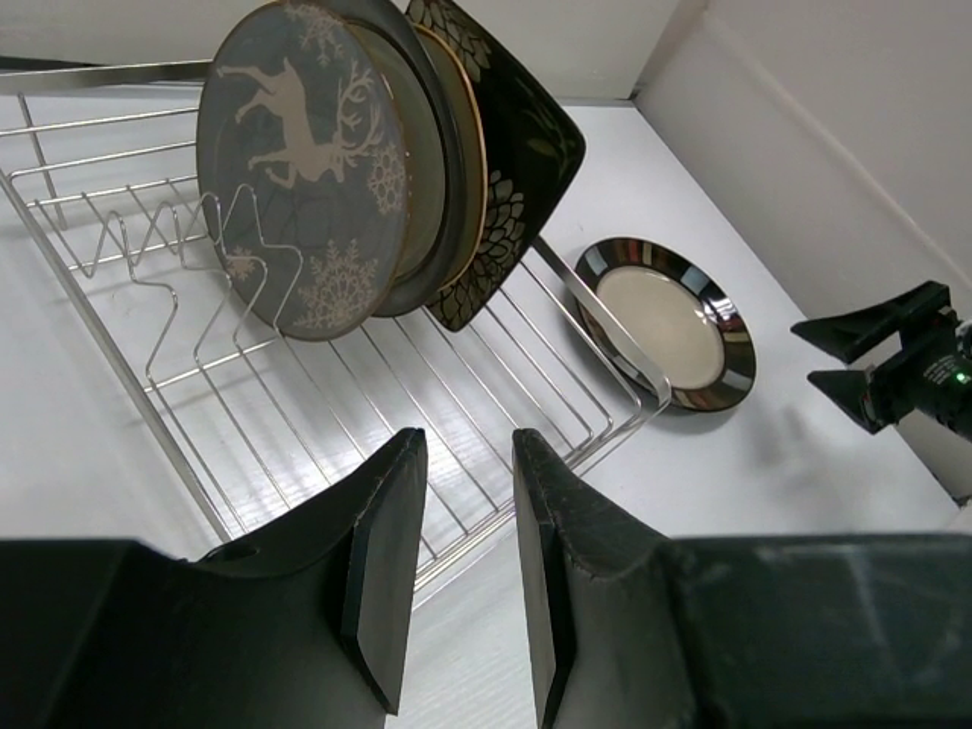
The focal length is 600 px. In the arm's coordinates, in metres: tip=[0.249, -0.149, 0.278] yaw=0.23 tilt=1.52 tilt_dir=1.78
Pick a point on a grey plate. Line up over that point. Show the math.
Grey plate: pixel (298, 117)
Spot straight below the gripper: (315, 649)
Error right in the picture ≈ -0.078 m
Error up in the picture ≈ 0.266 m
Picture right, in the arm's axes = (cos(yaw), sin(yaw)) = (cos(0.23), sin(0.23)) = (0.974, 0.228)
Picture up, in the arm's axes = (-sin(yaw), cos(yaw)) = (-0.228, 0.974)
Move = error right × picture right + error up × picture up = -0.078 × (0.974, 0.228) + 0.266 × (-0.228, 0.974) = (-0.137, 0.241) m
New position = tip + move = (0.249, -0.149) + (-0.137, 0.241) = (0.112, 0.092) m
Length of the move = √((-0.137)² + 0.241²) = 0.277 m
Lined up already (within 0.02 m)? 0.277 ≥ 0.02, so no
